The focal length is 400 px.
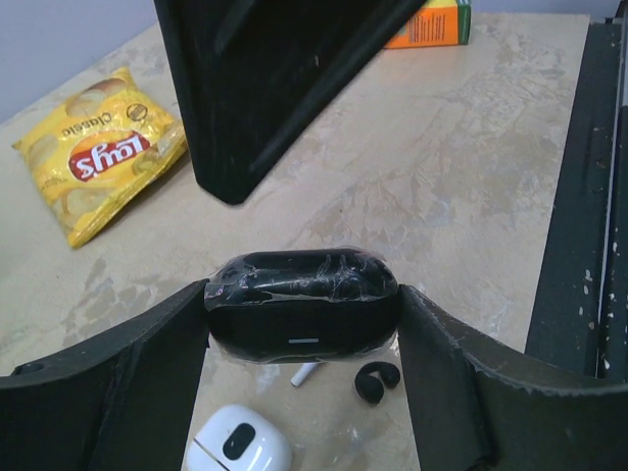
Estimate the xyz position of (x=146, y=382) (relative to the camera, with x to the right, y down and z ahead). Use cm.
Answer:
(-4.0, 3.6, 9.6)

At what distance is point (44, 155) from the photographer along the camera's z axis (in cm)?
42.9

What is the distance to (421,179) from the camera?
0.344 metres

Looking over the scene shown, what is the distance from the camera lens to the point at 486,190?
0.323m

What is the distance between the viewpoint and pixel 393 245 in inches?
11.95

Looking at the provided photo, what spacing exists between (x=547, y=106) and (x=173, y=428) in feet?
1.379

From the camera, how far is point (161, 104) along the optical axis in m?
0.523

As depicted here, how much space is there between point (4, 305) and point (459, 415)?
0.385 meters

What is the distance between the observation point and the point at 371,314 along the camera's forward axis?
12.6cm

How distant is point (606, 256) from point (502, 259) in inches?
2.71

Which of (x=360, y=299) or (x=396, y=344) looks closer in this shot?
(x=360, y=299)

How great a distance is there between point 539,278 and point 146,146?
1.332 ft

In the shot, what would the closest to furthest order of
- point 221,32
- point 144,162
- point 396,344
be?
point 221,32 → point 396,344 → point 144,162

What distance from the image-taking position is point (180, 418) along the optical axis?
0.392 ft

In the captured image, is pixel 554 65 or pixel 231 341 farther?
pixel 554 65

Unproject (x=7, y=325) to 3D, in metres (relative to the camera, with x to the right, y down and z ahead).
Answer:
(-0.245, 0.072, 0.321)

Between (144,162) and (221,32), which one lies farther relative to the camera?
(144,162)

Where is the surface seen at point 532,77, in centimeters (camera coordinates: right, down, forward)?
(23.4, -16.9, 41.5)

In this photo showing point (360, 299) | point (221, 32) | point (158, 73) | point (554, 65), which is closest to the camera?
point (221, 32)

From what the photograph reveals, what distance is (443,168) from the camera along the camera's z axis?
0.348 meters

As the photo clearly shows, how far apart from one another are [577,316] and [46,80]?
742 mm

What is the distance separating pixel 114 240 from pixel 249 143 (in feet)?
1.053

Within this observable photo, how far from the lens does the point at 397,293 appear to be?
0.435 feet
